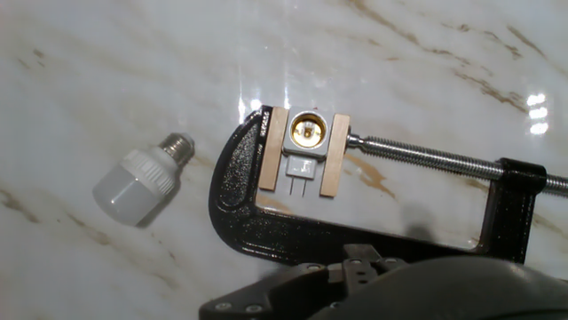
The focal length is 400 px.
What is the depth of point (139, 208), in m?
0.338
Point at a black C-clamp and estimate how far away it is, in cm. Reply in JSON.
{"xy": [257, 221], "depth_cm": 36.7}
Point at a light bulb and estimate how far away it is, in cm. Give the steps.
Position in the image: (142, 178)
Edges: (107, 214), (188, 136)
Apparent size = sqrt((188 - 107)**2 + (214 - 136)**2) = 112 px
Real size ~ 9.7 cm
Depth = focal length * real size / apparent size = 400 * 9.7 / 112 = 34.6 cm
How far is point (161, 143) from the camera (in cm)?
35.7
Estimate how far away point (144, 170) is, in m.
0.333
